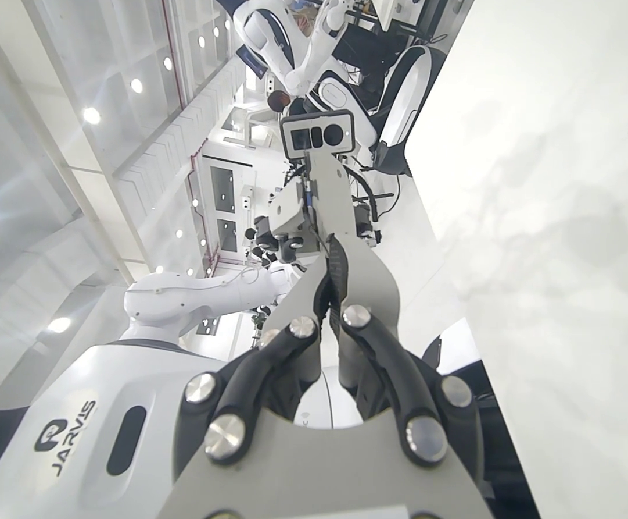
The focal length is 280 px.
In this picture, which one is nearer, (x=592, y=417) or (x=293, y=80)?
(x=592, y=417)

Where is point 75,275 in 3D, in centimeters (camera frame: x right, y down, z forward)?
(-403.2, 25.9, 479.1)

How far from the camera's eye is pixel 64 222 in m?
4.448

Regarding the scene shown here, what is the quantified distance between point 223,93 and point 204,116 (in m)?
0.737

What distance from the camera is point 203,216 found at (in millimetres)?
6162

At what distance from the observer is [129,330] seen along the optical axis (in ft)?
1.684

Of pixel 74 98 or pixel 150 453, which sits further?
pixel 74 98

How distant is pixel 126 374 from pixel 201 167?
621.6 cm

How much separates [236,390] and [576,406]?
8.99 inches

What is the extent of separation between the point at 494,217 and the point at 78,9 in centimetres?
545.9

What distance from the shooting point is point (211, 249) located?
21.138 feet

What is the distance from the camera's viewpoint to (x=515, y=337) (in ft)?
0.702

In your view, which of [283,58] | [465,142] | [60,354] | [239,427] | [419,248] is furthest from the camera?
[60,354]

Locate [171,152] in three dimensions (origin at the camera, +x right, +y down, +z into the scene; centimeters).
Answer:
(-265.7, -206.9, 518.2)

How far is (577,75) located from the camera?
0.629 feet

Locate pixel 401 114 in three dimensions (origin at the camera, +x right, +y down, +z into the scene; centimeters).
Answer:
(47.8, -77.5, 134.2)

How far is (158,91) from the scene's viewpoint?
501.9cm

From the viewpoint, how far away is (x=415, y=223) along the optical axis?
72.72 inches

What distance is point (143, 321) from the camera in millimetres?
512

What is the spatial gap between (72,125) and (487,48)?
4.965 meters

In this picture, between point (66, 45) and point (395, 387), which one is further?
point (66, 45)

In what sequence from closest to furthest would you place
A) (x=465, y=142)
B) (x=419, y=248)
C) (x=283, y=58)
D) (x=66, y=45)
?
(x=465, y=142)
(x=283, y=58)
(x=419, y=248)
(x=66, y=45)

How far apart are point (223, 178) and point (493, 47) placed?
20.215 ft
